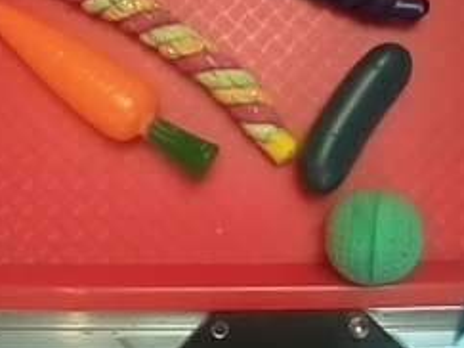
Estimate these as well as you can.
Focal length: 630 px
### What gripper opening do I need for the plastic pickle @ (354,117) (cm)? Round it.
Approximately 2 centimetres.

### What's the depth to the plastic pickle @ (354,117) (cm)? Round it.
Around 26 centimetres.

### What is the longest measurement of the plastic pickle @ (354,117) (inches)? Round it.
I make the plastic pickle @ (354,117) about 3 inches.

